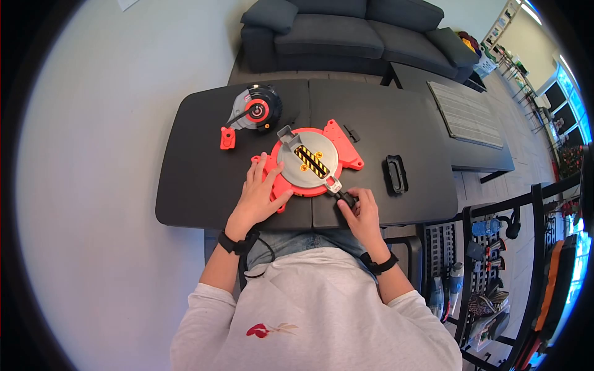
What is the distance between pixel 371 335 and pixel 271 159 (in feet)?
1.366

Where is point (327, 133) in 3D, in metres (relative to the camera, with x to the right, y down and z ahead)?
(0.054, -0.143, 0.472)

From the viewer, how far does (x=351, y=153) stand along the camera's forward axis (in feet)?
1.521

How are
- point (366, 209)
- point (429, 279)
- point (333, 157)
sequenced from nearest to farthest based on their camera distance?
point (366, 209)
point (333, 157)
point (429, 279)

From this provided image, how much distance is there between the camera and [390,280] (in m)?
0.357

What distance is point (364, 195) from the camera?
40.9 cm

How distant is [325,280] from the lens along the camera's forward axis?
1.068ft

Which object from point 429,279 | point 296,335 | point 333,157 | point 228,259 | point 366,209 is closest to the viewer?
point 296,335

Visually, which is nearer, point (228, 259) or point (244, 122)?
point (228, 259)

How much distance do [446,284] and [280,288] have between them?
1.218 meters

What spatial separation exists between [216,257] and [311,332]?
0.237m

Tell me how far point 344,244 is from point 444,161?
0.427 m

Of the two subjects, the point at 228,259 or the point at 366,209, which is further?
the point at 366,209

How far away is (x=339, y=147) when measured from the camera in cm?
46.2

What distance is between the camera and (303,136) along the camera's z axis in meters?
0.462

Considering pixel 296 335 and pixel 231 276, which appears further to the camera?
pixel 231 276

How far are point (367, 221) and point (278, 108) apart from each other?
1.200 ft

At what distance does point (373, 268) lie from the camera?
386 millimetres

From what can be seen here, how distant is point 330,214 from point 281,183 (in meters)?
0.141

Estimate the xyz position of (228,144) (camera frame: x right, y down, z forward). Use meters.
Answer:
(-0.206, -0.119, 0.467)

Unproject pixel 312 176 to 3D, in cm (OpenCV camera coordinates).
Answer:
(1.4, -2.9, 44.1)

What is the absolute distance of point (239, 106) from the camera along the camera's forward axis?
1.431 feet

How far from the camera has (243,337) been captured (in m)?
0.206
